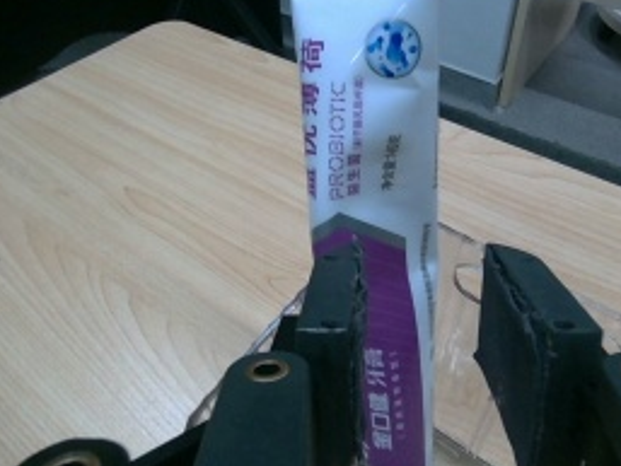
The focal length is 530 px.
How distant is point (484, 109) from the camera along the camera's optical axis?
4.555 ft

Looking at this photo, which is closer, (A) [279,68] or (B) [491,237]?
(B) [491,237]

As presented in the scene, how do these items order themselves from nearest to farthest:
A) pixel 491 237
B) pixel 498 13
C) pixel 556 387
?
1. pixel 556 387
2. pixel 491 237
3. pixel 498 13

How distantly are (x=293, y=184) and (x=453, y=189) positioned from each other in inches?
4.06

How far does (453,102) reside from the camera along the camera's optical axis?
142.4cm

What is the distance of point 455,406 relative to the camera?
21.1cm

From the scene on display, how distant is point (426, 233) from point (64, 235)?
0.853 feet

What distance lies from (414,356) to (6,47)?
1541 millimetres

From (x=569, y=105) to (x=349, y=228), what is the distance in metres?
1.481

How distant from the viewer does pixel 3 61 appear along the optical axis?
1.406 m

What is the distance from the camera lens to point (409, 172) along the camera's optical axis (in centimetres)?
11.8

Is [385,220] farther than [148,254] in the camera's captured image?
No

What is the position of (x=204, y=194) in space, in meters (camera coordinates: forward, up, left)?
(0.343, 0.024, 0.065)

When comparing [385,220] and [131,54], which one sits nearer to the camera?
[385,220]

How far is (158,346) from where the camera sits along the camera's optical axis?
0.269 metres

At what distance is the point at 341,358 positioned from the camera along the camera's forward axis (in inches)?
2.87

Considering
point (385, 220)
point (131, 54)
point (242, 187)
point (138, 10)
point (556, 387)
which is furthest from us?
point (138, 10)

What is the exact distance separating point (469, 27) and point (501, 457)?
131.6 cm

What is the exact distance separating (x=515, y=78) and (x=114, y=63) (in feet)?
3.858

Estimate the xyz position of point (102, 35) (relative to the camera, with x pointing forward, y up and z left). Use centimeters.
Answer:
(155.1, 54.6, 56.5)

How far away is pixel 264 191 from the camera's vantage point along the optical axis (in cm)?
34.2

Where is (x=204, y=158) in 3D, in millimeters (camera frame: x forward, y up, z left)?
(369, 50, 70)

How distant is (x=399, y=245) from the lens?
128mm
